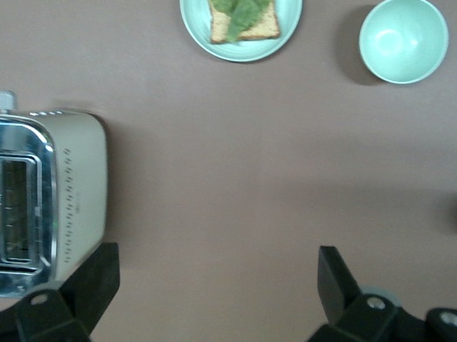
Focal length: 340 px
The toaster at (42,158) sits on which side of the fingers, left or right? left
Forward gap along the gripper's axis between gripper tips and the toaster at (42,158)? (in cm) approx. 27.4 centimetres
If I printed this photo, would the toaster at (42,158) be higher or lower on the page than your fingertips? higher
